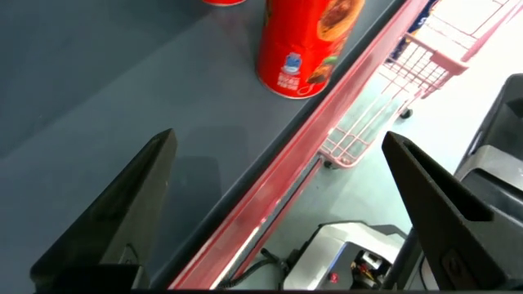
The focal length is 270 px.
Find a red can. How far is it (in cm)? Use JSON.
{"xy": [309, 24], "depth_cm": 16.8}
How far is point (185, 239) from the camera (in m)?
0.17
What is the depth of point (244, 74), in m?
0.23
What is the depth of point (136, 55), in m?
0.23
